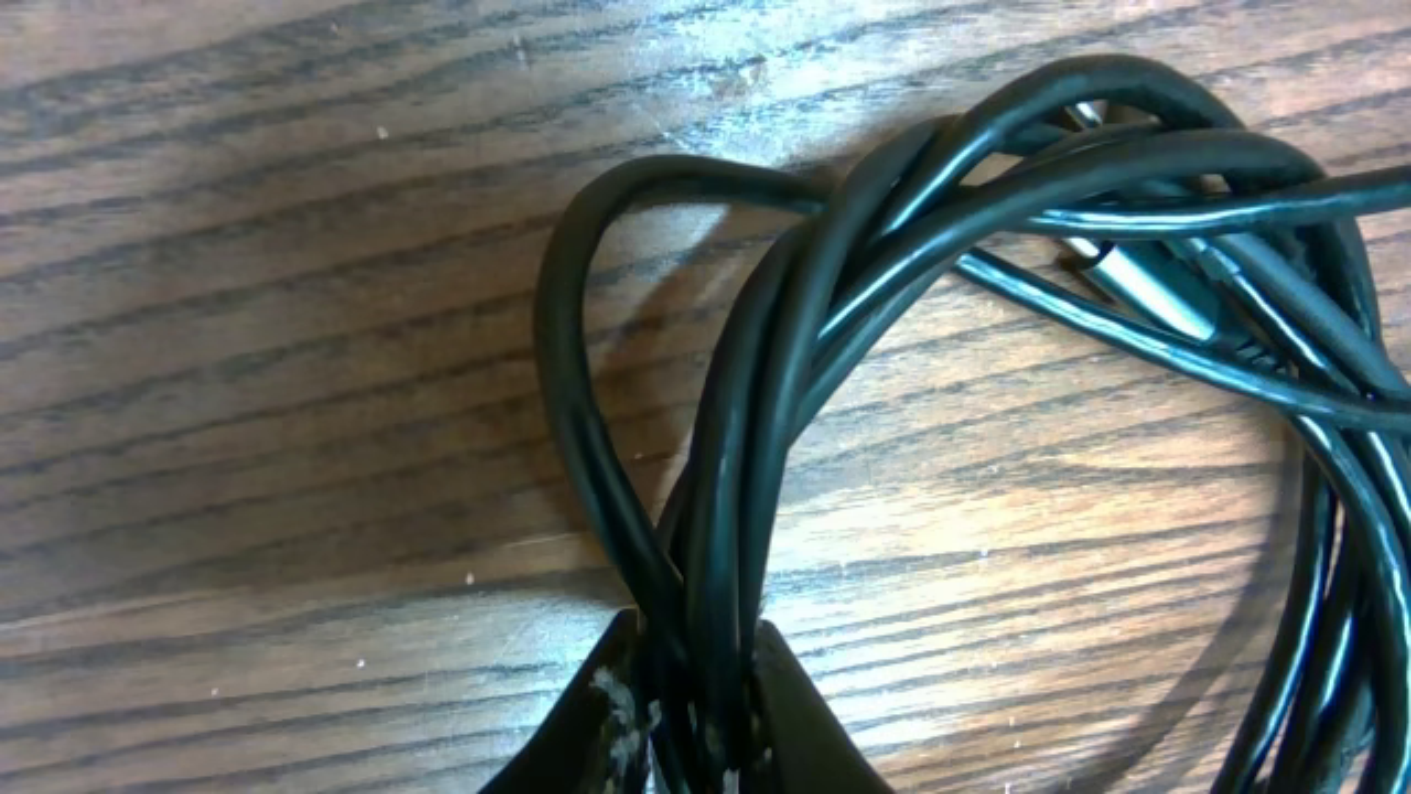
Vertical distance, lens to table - 93 millimetres
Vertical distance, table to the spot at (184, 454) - 0 millimetres
